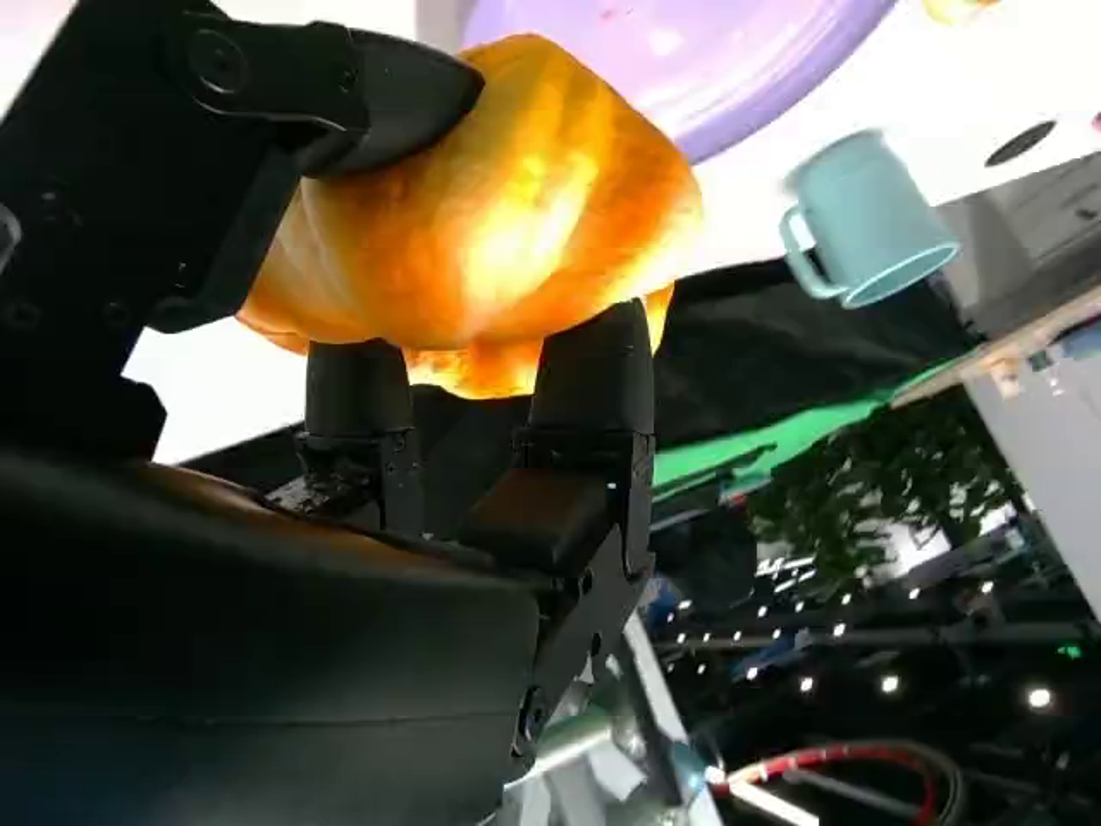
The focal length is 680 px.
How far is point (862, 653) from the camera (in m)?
5.38
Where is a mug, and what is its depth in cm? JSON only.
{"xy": [862, 222], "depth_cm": 42.7}
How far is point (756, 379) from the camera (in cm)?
96.7
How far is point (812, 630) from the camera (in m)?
5.52
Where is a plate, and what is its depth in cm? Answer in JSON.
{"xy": [687, 62], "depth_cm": 29.4}
